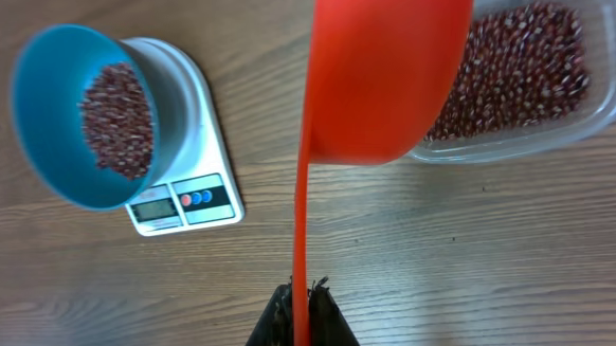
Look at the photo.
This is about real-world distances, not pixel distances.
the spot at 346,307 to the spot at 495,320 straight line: 15.4 centimeters
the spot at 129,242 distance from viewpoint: 46.4 centimeters
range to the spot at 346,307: 39.0 centimeters
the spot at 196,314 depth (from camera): 45.7 centimeters
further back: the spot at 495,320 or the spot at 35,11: the spot at 35,11
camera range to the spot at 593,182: 29.4 centimeters
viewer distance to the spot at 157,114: 28.7 centimeters
